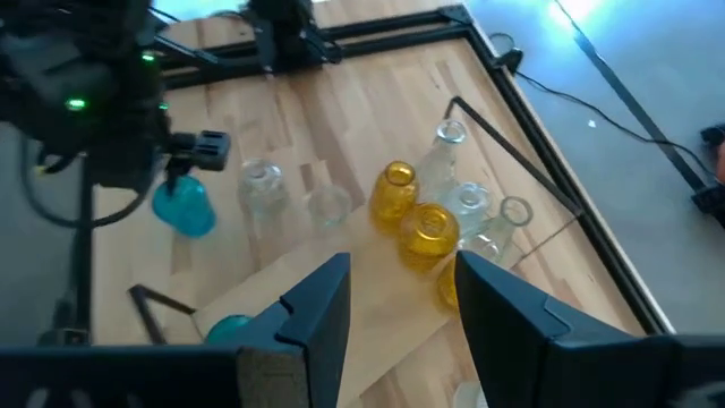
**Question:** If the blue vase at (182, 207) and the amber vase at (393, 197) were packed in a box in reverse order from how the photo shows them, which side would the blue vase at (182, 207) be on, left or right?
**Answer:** Right

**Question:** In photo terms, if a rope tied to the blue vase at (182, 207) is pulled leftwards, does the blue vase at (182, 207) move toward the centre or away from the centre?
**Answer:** Away from the centre

